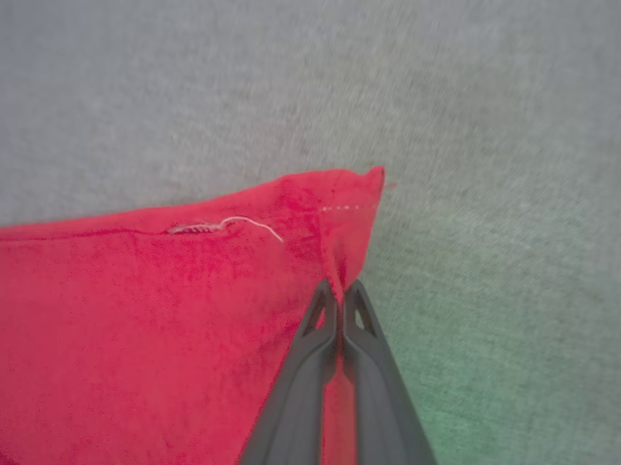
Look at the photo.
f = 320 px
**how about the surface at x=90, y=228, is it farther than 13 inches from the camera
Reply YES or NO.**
NO

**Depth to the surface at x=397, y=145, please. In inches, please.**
5.3 inches

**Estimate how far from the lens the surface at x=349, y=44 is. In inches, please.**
5.9 inches

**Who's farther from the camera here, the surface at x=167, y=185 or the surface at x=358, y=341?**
the surface at x=167, y=185

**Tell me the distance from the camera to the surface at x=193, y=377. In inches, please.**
4.6 inches

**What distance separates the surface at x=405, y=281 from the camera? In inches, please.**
4.9 inches

